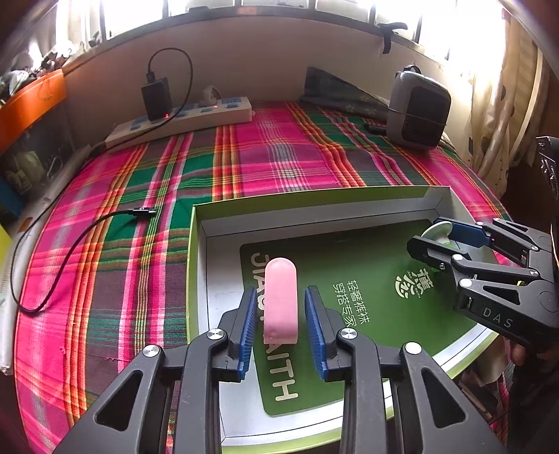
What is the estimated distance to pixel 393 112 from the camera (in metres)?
0.259

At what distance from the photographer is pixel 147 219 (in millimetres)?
173

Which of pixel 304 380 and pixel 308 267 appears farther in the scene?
pixel 308 267

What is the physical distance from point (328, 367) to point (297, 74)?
0.464m

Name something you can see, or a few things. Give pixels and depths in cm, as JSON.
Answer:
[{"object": "pink case", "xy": [280, 302], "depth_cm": 10.9}, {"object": "green box", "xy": [196, 265], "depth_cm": 12.2}]

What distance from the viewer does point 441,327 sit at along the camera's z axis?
0.119 m

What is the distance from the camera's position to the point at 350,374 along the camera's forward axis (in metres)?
0.064

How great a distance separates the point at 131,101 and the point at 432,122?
0.556 m

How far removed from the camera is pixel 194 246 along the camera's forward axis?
124 millimetres

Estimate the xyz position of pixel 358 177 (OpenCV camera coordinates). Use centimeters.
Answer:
(8.9, -6.7, 22.5)

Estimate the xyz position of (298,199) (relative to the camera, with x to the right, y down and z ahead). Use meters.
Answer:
(0.014, -0.027, 0.151)

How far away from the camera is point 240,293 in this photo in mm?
135

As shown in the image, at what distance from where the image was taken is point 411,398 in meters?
0.041

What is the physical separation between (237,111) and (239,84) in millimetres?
117

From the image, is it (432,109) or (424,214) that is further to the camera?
(432,109)

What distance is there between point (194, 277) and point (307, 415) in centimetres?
10.2

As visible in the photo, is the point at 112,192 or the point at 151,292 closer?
the point at 151,292

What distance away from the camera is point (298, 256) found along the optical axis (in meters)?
0.155
